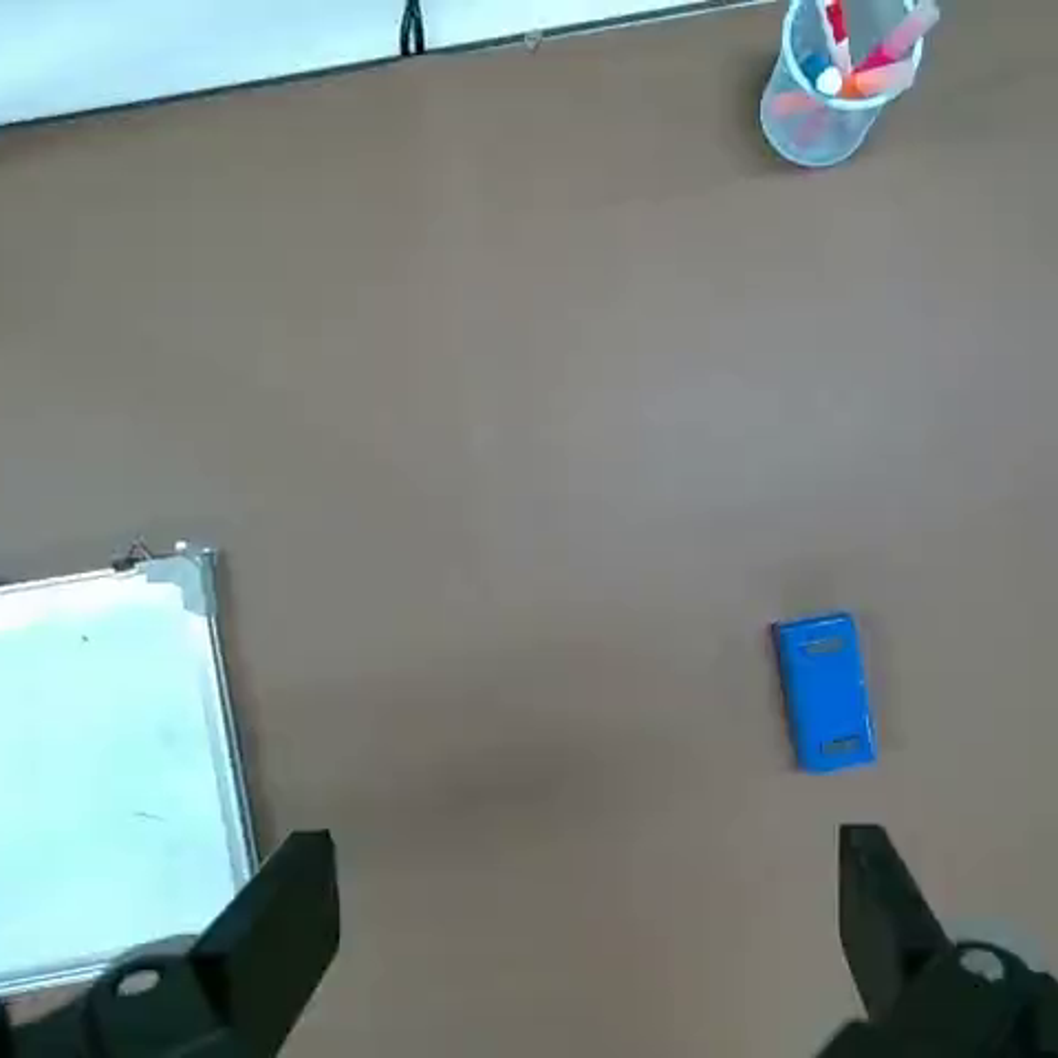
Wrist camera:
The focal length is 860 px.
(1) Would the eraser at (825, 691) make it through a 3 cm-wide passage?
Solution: No.
